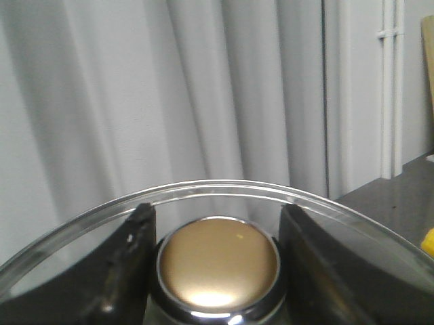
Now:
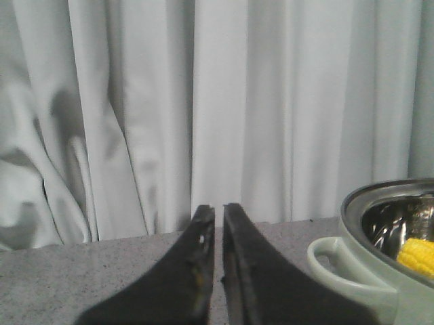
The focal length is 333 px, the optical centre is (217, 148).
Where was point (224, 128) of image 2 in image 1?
[31, 222]
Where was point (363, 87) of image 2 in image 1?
[186, 139]
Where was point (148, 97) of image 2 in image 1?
out of view
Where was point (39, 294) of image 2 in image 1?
out of view
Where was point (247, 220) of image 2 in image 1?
on the gripper
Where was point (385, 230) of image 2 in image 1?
out of view
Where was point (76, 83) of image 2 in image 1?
out of view
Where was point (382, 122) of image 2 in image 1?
[214, 164]
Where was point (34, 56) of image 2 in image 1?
out of view
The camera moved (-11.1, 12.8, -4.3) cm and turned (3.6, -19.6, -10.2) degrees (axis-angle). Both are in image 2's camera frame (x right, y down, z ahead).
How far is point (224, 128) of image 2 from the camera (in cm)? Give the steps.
In image 1: (31, 222)
Lens distortion: small
Corrected for the turn = (31, 222) rotated by (-3.6, 19.6, 10.2) degrees = (149, 213)
Parallax in y = 213 - 128 = 85 px
Pixels from centre = 213 - 148 = 65 px
Depth = (focal length · move down - pixels from centre · move ahead) / parallax = (333 · 12.8 - 65 · (-4.3)) / 85 = (4262.4 - (-279.5)) / 85 = 4541.9 / 85 = 53.4 cm
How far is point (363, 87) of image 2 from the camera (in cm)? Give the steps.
In image 1: (186, 139)
Lens distortion: small
Corrected for the turn = (186, 139) rotated by (-3.6, 19.6, 10.2) degrees = (301, 165)
Parallax in y = 165 - 87 = 78 px
Pixels from centre = 165 - 148 = 17 px
Depth = (focal length · move down - pixels from centre · move ahead) / parallax = (333 · 12.8 - 17 · (-4.3)) / 78 = (4262.4 - (-73.1)) / 78 = 4335.5 / 78 = 55.6 cm
